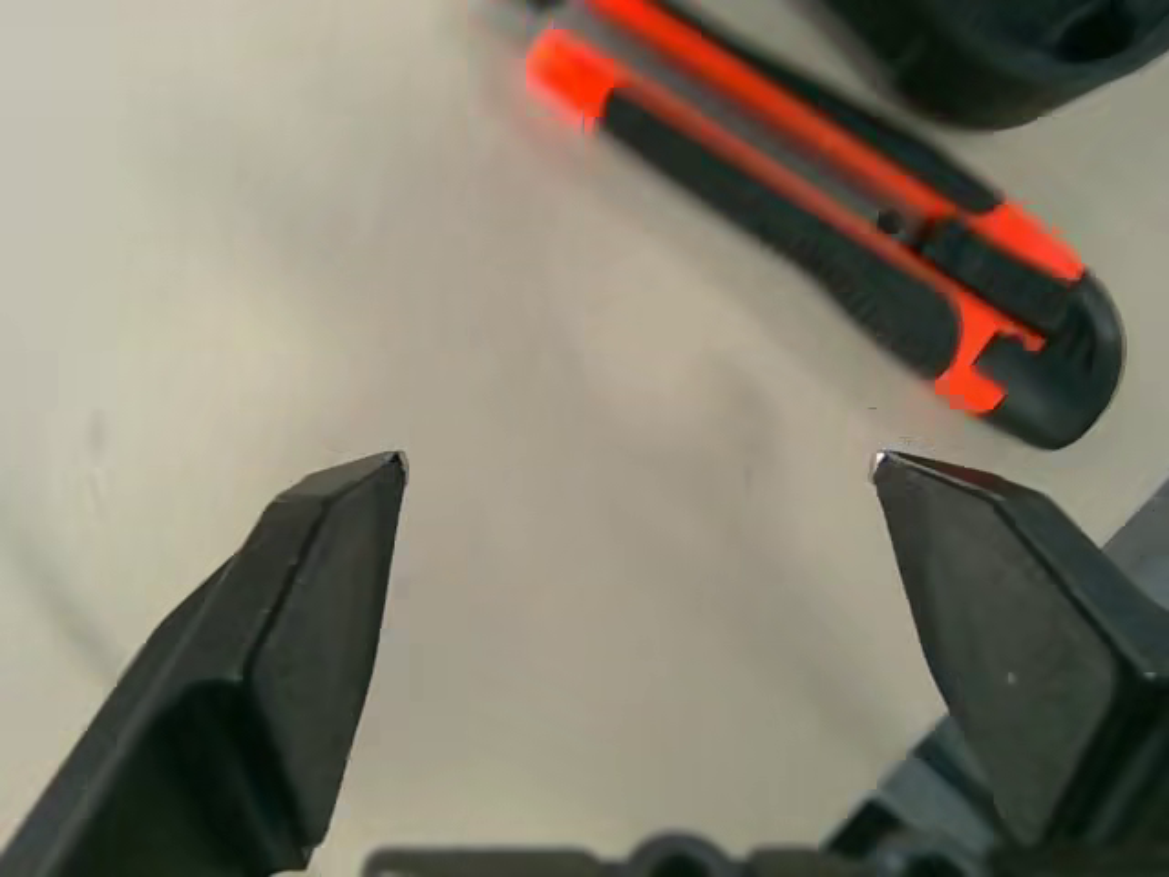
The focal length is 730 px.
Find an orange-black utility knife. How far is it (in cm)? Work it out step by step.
Pixel: (989, 306)
Opposite edges: (781, 252), (882, 120)
Size in the image = sqrt((882 - 781)**2 + (252 - 120)**2) = 166 px
Actual size ~ 3.2 cm
Depth = focal length * actual size / size in the image = 730 * 3.2 / 166 = 14.1 cm
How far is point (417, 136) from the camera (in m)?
0.139
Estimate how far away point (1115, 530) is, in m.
0.155
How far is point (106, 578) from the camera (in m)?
0.134
